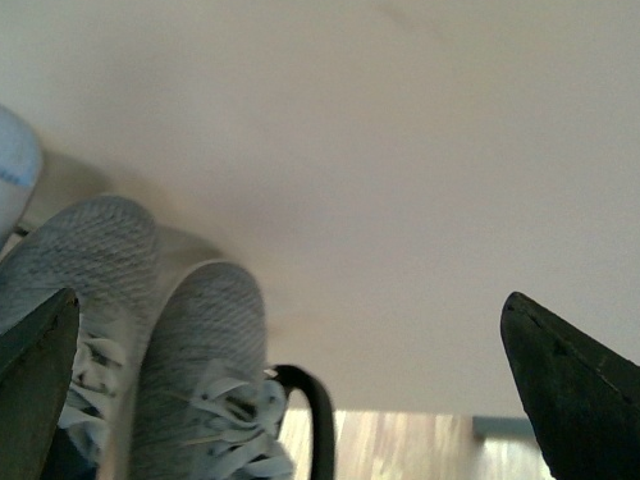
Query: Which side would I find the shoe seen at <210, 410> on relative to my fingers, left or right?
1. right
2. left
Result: 2
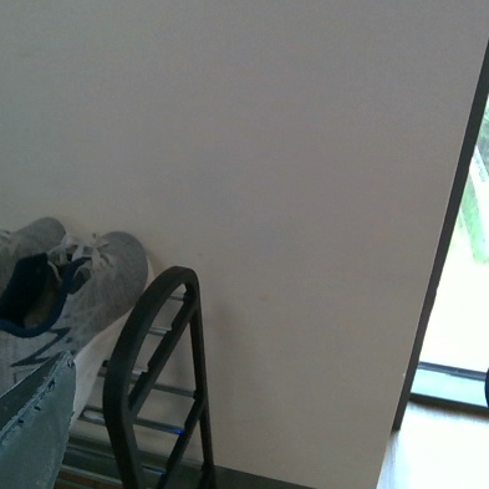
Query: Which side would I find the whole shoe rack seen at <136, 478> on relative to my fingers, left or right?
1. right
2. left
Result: 2
